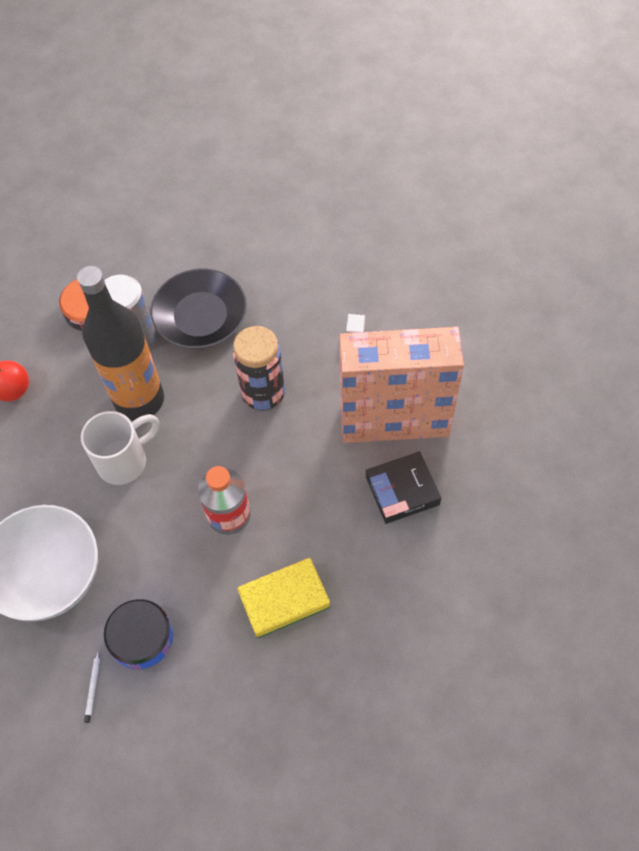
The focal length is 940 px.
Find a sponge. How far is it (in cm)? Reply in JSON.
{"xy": [284, 597], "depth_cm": 122.8}
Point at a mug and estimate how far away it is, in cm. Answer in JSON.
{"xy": [111, 440], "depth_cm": 136.1}
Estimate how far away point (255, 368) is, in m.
1.284
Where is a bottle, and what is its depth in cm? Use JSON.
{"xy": [119, 350], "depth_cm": 122.2}
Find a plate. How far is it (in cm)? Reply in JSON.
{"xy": [198, 307], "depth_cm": 147.3}
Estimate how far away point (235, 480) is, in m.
1.227
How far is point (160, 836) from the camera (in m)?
1.122
